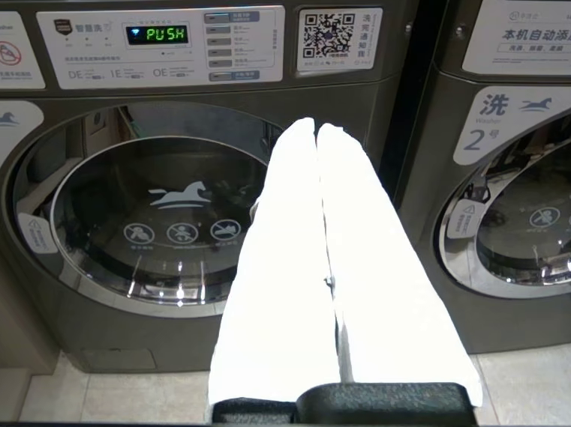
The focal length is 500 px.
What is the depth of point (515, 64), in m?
0.65
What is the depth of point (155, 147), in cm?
72.3
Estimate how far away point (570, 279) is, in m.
1.04
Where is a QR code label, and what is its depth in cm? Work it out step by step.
Pixel: (341, 29)
Edge pixels: (301, 39), (377, 39)
Size in the image = 377 - 301 = 76 px
Actual size ≈ 9.7 cm
Depth = focal length × actual size / size in the image = 500 × 9.7 / 76 = 63.8 cm
